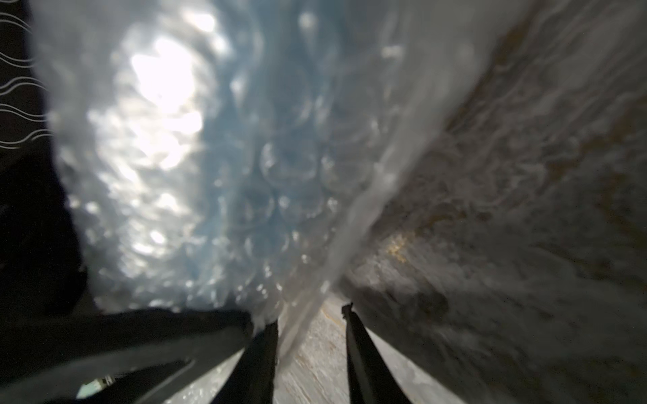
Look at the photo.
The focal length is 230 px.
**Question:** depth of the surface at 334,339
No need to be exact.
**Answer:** Roughly 0.11 m.

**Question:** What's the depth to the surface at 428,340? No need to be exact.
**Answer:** The camera is 0.08 m from the surface at 428,340.

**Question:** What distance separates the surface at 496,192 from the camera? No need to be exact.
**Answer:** Depth: 0.06 m.

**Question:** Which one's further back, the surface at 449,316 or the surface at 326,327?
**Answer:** My answer is the surface at 326,327.

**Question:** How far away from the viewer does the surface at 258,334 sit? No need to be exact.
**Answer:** 0.08 m or so.

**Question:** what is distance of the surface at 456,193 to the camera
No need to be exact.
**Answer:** Maybe 0.07 m.

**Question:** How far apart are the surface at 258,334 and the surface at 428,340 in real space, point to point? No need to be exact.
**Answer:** Estimated: 0.06 m.

